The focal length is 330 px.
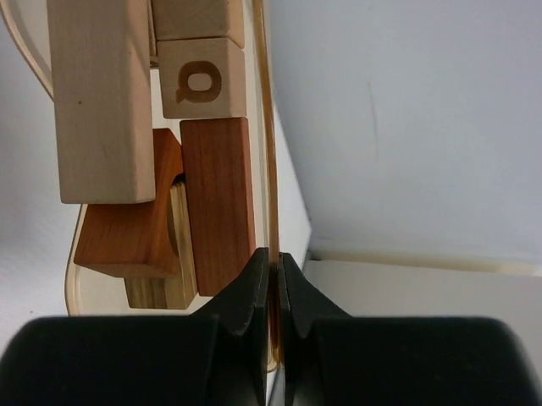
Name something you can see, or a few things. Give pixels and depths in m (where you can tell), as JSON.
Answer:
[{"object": "reddish bar", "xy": [218, 204], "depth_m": 0.138}, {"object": "long tan bar", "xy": [100, 101], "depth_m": 0.107}, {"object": "burnt-in letter", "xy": [203, 77], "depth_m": 0.123}, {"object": "translucent orange tray", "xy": [262, 128]}, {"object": "reddish notched block", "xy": [127, 233], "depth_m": 0.116}]

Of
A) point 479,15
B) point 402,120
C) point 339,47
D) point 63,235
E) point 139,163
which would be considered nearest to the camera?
point 139,163

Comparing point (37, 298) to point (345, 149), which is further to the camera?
point (345, 149)

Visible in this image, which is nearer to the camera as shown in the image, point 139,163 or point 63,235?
point 139,163

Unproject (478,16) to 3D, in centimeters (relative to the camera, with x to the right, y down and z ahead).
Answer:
(25.7, -24.4, 42.1)

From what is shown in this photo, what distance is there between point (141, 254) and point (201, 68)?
0.07 m

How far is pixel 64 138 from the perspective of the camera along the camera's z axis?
10.9cm

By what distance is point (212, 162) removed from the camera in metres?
0.13

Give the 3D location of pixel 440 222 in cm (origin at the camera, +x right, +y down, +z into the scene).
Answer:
(35.8, 3.3, 72.5)

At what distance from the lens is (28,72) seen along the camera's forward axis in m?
0.19

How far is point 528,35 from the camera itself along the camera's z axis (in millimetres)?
424

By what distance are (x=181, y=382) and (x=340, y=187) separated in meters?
0.71

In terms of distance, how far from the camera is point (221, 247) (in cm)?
14.1

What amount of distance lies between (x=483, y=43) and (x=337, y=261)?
2.021 feet

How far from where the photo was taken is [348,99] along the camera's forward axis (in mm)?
556

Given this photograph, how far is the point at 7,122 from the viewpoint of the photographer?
177 mm

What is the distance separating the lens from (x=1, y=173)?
17.6 centimetres

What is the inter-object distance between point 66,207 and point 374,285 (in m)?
0.77
